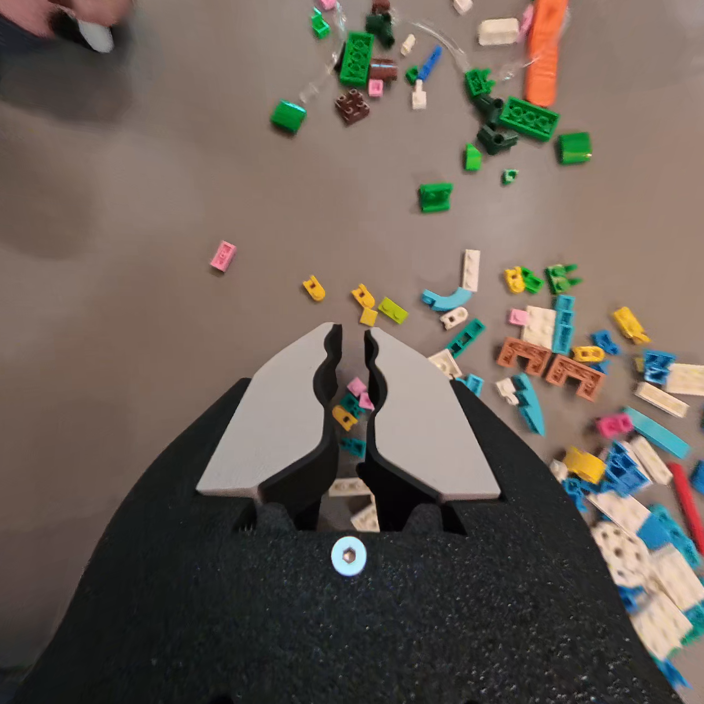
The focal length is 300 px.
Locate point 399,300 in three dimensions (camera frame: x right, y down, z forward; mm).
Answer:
(28, -30, 172)

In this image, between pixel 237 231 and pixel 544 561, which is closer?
pixel 544 561

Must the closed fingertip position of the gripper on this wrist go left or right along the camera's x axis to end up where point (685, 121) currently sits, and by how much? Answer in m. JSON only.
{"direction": "right", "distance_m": 0.200}

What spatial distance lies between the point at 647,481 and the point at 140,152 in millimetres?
343

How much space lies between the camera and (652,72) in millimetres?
181

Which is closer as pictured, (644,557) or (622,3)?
(644,557)

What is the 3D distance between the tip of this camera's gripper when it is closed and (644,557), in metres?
0.19

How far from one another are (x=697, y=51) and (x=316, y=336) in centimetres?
29.5

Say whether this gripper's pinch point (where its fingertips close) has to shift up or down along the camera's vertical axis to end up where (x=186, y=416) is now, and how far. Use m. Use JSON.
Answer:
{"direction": "down", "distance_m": 0.047}

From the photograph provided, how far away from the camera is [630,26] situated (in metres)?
0.18

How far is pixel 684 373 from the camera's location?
160 mm

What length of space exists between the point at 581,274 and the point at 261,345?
0.624ft

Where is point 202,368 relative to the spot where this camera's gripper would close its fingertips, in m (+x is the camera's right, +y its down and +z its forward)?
(-0.087, 0.020, 0.028)

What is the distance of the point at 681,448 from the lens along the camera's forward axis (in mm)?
153

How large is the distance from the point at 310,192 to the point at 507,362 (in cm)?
15.2

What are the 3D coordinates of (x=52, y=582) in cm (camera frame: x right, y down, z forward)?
(-16.4, 12.6, 16.2)

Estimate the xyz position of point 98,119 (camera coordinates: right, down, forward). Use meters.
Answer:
(-0.159, -0.146, 0.186)

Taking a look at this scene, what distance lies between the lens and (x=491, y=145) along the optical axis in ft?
0.57

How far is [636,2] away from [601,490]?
29.6cm

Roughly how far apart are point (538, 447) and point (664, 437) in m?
0.06

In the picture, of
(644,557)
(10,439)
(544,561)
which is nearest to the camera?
(544,561)

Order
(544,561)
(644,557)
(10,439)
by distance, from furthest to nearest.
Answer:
(10,439) → (644,557) → (544,561)

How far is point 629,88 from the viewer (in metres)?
0.18

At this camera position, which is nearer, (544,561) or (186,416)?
(544,561)

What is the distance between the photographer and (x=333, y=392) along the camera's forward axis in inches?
4.23

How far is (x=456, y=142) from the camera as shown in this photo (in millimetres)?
180

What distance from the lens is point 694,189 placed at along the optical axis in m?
0.17
